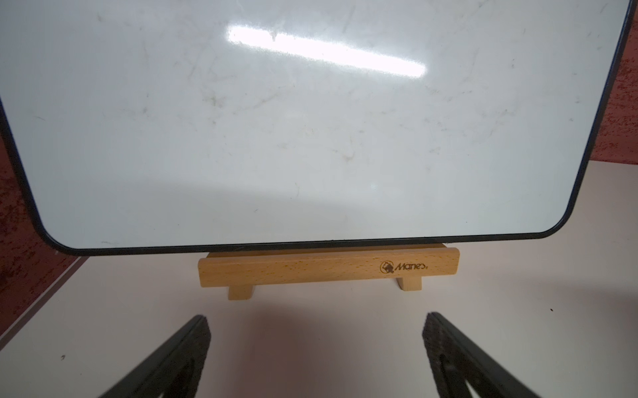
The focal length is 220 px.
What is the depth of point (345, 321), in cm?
18.7
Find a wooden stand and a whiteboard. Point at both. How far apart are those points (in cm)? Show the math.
Wooden stand: at (328, 266), depth: about 16.3 cm
Whiteboard: at (310, 121), depth: about 15.3 cm
Offset across the image: about 9.7 cm
Depth offset = 16.3 - 15.3 = 1.0 cm
Total distance = sqrt(offset across the image^2 + depth offset^2) = sqrt(9.7^2 + 1.0^2) = 9.8 cm
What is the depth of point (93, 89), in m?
0.14
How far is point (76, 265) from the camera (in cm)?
21.2
